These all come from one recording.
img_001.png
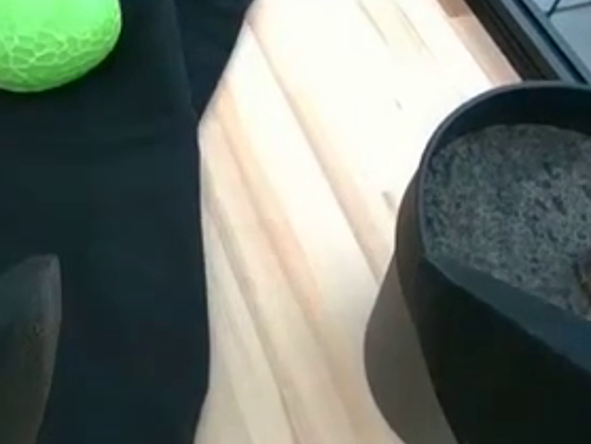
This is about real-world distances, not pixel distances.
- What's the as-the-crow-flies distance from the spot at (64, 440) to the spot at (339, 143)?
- approx. 176 mm
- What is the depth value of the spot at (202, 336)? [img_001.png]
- approx. 252 mm
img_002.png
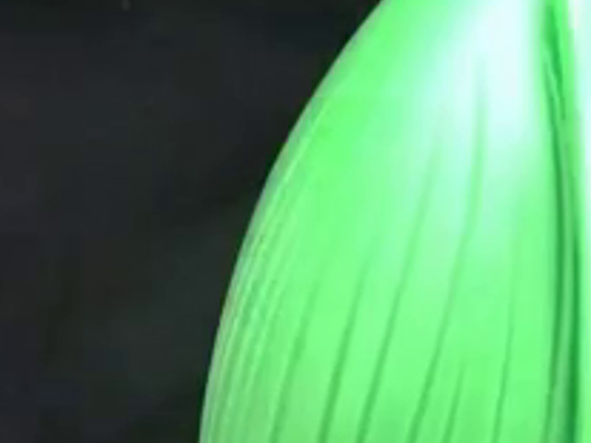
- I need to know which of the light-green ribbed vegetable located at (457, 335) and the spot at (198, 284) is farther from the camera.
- the spot at (198, 284)
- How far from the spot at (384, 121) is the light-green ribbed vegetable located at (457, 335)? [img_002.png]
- approx. 19 mm
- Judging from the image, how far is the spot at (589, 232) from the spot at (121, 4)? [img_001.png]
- approx. 225 mm
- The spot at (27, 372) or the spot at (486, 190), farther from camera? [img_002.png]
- the spot at (27, 372)
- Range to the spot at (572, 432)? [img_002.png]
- approx. 70 mm
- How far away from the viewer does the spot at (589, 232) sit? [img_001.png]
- approx. 223 mm
